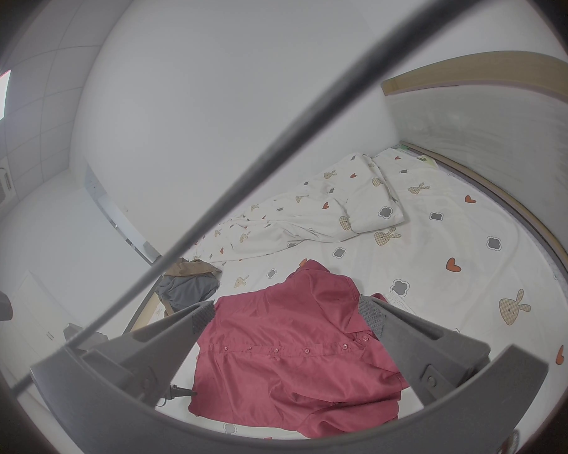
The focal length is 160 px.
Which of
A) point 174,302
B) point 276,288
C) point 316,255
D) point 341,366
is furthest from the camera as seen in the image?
point 174,302

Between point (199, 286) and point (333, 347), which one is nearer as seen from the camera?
point (333, 347)

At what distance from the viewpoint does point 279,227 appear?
72.4 cm

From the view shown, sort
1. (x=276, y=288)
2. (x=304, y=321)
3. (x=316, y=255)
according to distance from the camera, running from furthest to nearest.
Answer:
(x=316, y=255) > (x=276, y=288) > (x=304, y=321)

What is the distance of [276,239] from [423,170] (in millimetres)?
754

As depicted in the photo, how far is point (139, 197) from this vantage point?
1386mm

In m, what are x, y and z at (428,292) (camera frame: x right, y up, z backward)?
(0.323, -0.149, -0.270)

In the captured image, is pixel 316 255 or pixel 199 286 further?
pixel 199 286

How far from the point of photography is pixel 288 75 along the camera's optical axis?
0.73m

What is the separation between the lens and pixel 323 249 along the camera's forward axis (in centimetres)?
58.6

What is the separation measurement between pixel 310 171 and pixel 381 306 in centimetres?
109.3

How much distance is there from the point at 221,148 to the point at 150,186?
921 millimetres

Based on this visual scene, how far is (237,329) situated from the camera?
1.584 feet

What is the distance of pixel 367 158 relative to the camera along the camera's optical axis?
0.83m

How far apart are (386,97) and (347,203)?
0.77 meters

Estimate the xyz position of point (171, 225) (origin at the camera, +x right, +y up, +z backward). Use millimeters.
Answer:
(-1222, 7, -1555)

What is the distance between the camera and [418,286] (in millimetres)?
297

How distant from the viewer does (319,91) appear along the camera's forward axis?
77.8 cm

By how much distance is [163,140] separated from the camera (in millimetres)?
1020

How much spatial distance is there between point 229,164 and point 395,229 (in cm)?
110.4

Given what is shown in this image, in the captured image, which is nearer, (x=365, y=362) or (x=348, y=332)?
(x=365, y=362)

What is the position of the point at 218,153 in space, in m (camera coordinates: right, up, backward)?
(-0.473, 0.530, -1.064)

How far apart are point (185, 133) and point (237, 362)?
4.515 feet
